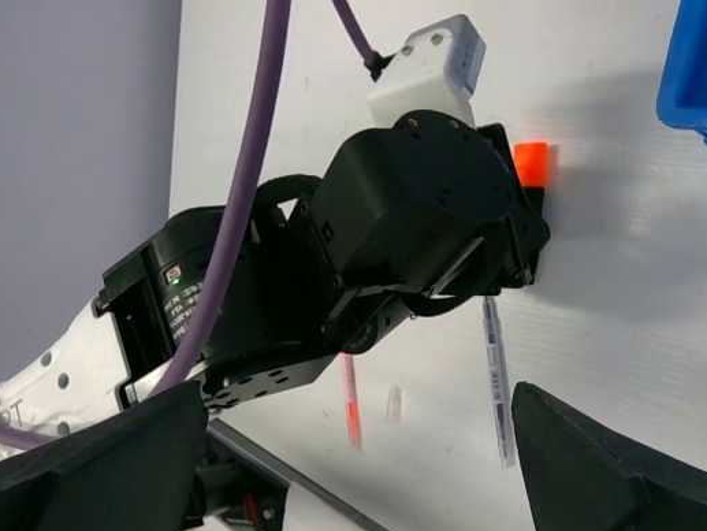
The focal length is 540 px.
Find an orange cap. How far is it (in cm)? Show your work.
Position in the image: (532, 153)
Edge pixels: (531, 143), (531, 186)
Span in pixels = 186 - 143 = 43 px
True span: about 3.1 cm
Distance from the camera = focal length * true span / span in pixels = 540 * 3.1 / 43 = 38.9 cm
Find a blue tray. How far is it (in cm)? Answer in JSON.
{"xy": [696, 101], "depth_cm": 26.4}
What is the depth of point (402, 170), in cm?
18.7
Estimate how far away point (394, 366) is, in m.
0.512
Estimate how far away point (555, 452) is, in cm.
11.2
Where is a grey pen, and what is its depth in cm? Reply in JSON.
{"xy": [501, 396], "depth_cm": 43.1}
